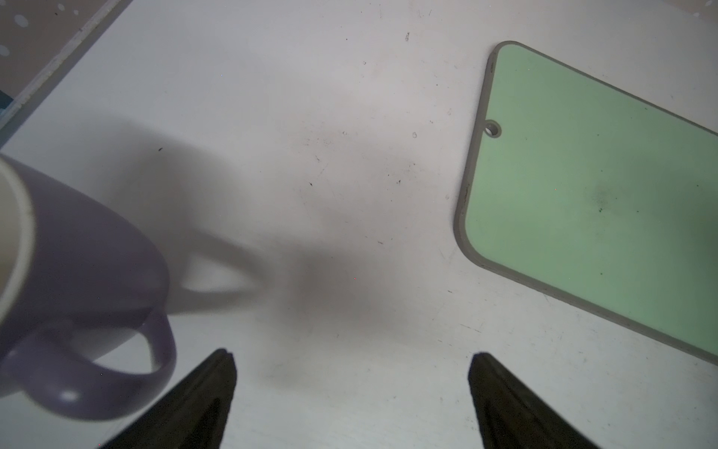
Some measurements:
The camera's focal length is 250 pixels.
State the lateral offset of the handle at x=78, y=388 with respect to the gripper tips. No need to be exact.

Left by 78 mm

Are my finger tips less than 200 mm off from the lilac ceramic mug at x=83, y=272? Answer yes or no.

Yes

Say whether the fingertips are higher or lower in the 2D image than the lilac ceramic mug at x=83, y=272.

Lower

